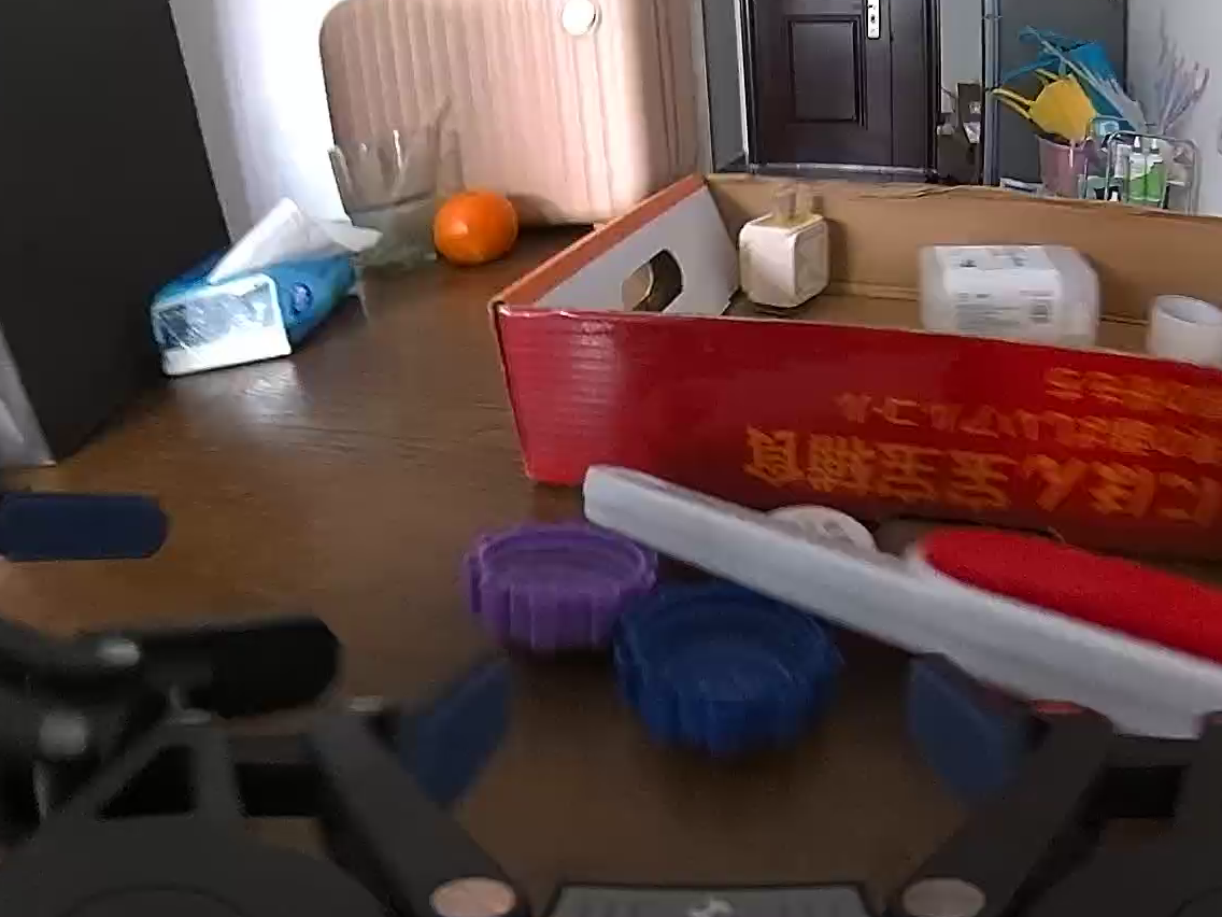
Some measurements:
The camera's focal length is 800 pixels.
<question>After spinning the image half a turn, is the red cardboard box at pixel (926, 422) on the right-hand side?</question>
<answer>No</answer>
<question>If the black paper bag at pixel (66, 174) is the target, which direction of camera turn would correct the aim, left or right?</question>
<answer>Left</answer>
